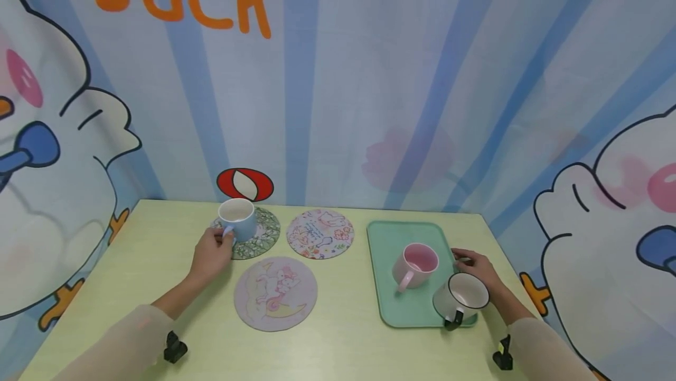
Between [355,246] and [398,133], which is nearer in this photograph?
[398,133]

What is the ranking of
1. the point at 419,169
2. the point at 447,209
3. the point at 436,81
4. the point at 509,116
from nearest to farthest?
the point at 436,81 → the point at 509,116 → the point at 419,169 → the point at 447,209

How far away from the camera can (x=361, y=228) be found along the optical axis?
0.752 meters

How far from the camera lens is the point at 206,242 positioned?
55.1 cm

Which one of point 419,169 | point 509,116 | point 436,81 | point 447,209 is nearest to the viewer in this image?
point 436,81

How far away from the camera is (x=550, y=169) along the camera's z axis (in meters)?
0.637

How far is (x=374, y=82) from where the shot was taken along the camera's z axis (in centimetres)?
53.0

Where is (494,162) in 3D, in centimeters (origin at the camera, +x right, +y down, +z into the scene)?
(39.5, -8.0, 69.1)

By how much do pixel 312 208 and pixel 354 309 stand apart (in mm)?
318

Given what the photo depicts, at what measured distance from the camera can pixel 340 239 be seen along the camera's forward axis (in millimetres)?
717

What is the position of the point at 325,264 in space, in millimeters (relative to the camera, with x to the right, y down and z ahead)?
(-32, 197, 656)

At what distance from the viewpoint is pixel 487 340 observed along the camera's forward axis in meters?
0.581

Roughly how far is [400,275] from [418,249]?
0.083 m

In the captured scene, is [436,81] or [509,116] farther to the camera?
[509,116]

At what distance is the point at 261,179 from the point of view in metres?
0.693

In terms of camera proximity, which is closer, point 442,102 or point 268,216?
point 442,102

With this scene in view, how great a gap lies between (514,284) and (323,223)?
51.0 cm

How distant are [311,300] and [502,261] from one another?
0.505 metres

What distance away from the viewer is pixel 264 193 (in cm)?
72.7

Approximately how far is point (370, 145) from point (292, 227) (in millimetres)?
311

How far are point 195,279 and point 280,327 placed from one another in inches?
7.73

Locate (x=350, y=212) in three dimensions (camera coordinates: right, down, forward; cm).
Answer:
(3.3, 7.0, 79.6)

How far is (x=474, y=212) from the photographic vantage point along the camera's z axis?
835 millimetres
